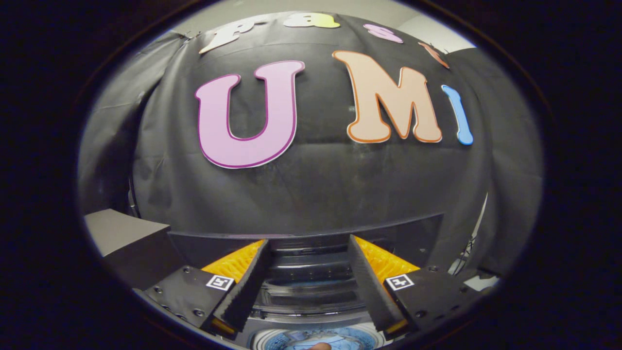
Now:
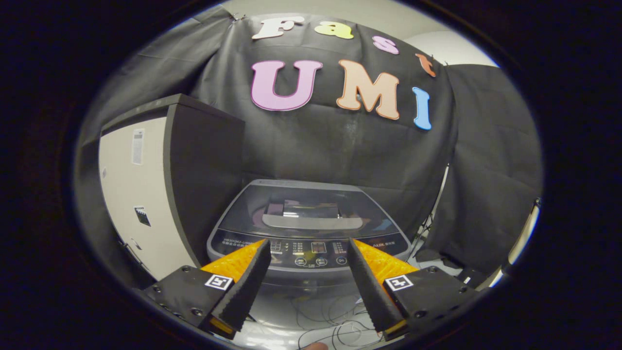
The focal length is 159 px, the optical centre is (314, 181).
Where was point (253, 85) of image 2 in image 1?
[200, 125]
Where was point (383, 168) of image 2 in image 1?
[430, 221]
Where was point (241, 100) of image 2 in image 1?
[190, 156]
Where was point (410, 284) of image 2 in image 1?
on the gripper
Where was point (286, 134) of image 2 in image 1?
[270, 203]
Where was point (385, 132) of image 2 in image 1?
[428, 168]
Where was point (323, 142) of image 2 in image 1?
[336, 207]
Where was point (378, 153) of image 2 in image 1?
[423, 203]
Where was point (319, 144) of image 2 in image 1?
[330, 212]
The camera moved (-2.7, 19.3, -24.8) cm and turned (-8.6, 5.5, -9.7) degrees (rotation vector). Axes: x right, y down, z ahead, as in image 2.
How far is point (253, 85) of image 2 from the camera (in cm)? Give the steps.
Same point in image 1: (200, 125)
Lens distortion: too large to triangulate
Estimated depth ≈ 50.4 cm
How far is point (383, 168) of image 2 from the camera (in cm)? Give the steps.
Same point in image 1: (430, 221)
Lens distortion: too large to triangulate
Estimated depth ≈ 66.1 cm
